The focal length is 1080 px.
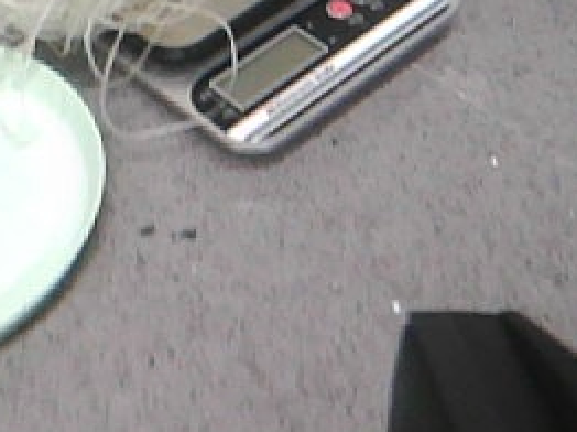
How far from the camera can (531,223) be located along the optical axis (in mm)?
451

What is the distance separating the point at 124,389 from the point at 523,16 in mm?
271

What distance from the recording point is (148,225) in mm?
446

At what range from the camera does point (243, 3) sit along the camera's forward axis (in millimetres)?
483

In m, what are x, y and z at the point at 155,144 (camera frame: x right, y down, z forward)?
(-0.059, -0.032, 0.475)

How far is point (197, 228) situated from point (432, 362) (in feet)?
1.134

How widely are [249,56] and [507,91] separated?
0.118 meters

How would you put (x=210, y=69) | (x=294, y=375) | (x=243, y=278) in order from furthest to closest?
1. (x=210, y=69)
2. (x=243, y=278)
3. (x=294, y=375)

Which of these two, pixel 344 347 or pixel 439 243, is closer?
pixel 344 347

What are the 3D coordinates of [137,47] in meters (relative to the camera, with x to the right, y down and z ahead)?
(-0.067, -0.075, 0.473)

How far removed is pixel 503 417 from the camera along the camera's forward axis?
0.097m

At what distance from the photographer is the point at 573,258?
0.441 meters

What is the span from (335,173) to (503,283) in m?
0.083

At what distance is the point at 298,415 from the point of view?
0.394m

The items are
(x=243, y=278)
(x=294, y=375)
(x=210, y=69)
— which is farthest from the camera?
(x=210, y=69)

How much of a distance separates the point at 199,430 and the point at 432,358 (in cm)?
29.6

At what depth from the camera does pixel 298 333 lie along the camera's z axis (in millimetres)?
416

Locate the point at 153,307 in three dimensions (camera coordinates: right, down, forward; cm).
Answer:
(-5.3, 3.6, 42.1)

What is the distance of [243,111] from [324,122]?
0.044 m

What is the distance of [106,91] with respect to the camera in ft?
1.622

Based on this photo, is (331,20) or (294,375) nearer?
(294,375)

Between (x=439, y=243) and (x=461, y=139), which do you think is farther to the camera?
(x=461, y=139)

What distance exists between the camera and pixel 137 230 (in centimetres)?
44.4
